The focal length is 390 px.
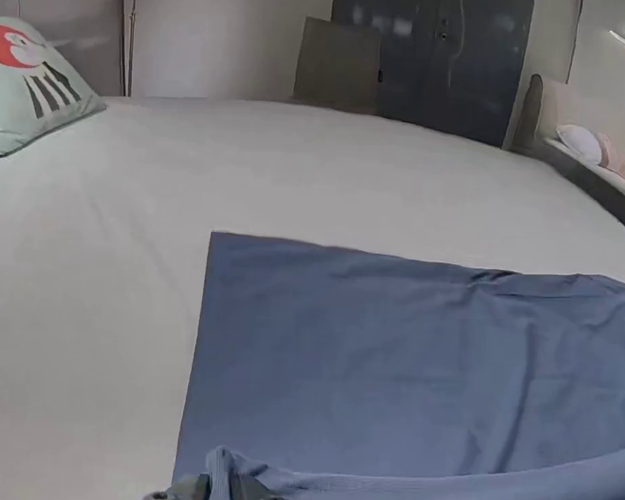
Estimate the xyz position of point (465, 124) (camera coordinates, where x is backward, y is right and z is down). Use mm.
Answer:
(-2778, 1181, -973)

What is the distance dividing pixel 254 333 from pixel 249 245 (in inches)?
4.80

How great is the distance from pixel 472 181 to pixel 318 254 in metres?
0.52

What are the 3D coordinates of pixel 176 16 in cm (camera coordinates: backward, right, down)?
(-215.9, -78.1, -156.6)

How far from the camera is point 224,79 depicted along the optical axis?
2.42m

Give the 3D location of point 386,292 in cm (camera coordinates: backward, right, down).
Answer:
(-33.7, 6.5, 3.6)

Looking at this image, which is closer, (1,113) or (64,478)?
(64,478)

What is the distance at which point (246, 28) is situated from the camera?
2.28 metres

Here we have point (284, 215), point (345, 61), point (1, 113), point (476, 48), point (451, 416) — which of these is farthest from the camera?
point (476, 48)

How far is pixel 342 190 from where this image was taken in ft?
1.79

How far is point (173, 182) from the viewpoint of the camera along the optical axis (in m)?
0.49

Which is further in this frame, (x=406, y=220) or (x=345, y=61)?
(x=345, y=61)

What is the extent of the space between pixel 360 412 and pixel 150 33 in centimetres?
269.9

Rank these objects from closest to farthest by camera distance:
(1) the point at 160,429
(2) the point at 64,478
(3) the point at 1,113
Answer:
1. (2) the point at 64,478
2. (1) the point at 160,429
3. (3) the point at 1,113

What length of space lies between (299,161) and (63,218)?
380 millimetres

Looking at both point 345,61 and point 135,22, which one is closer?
point 345,61

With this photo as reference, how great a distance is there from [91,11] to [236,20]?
35.83 inches

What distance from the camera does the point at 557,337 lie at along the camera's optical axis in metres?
0.33

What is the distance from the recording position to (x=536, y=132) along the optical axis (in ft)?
8.41

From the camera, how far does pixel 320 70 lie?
1737 mm

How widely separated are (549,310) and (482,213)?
0.25 m

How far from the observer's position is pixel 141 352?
230mm

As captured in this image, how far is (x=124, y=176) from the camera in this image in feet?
1.62
